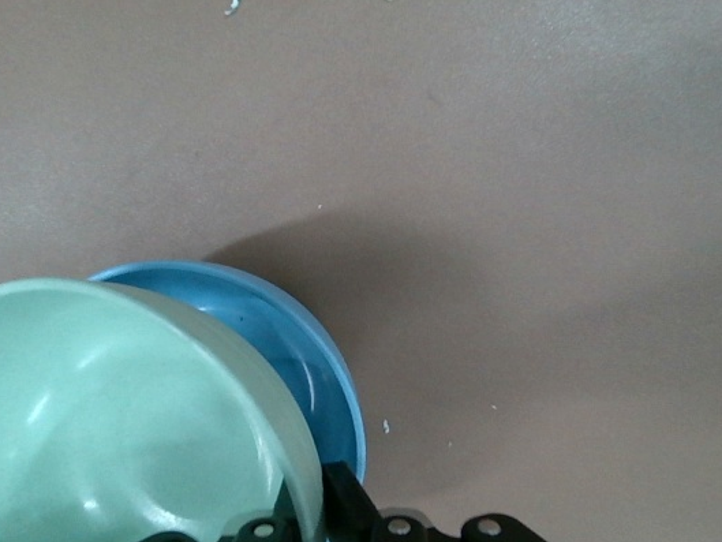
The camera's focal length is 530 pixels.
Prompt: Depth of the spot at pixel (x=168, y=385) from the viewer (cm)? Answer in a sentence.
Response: The spot at pixel (x=168, y=385) has a depth from the camera of 17.1 centimeters.

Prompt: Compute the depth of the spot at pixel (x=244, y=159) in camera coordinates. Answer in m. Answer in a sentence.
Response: Along the camera's viewing axis, the spot at pixel (x=244, y=159) is 0.208 meters out.

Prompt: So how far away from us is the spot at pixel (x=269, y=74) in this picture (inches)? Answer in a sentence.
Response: The camera sees the spot at pixel (x=269, y=74) at a depth of 7.9 inches.

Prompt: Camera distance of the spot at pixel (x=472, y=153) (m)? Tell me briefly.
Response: The depth of the spot at pixel (x=472, y=153) is 0.198 meters.

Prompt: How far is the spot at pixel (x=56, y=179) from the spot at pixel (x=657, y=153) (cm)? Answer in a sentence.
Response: The distance separating the spot at pixel (x=56, y=179) and the spot at pixel (x=657, y=153) is roughly 23.4 centimeters.

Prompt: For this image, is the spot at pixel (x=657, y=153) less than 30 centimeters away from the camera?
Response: Yes

